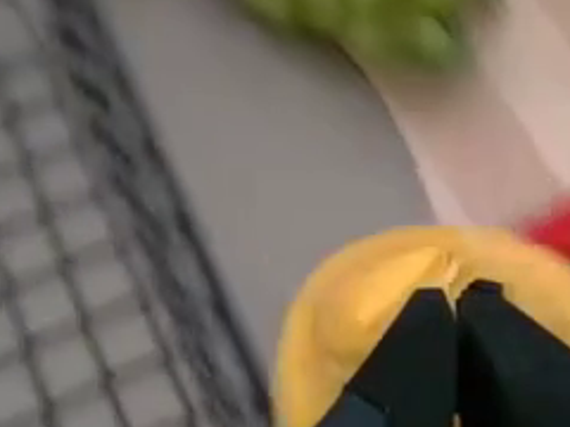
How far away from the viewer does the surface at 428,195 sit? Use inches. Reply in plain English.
The z-distance from the camera to the surface at 428,195 is 13.9 in.

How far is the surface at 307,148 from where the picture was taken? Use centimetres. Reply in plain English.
The range from the camera to the surface at 307,148 is 36.7 cm.

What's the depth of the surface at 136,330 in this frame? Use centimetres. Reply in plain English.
Relative to the camera, the surface at 136,330 sits at a depth of 33.7 cm.

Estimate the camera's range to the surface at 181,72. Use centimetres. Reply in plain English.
The range from the camera to the surface at 181,72 is 39.0 cm.

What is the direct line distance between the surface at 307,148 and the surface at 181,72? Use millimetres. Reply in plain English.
The real-world distance between the surface at 307,148 and the surface at 181,72 is approximately 77 mm.

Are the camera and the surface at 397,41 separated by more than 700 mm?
no

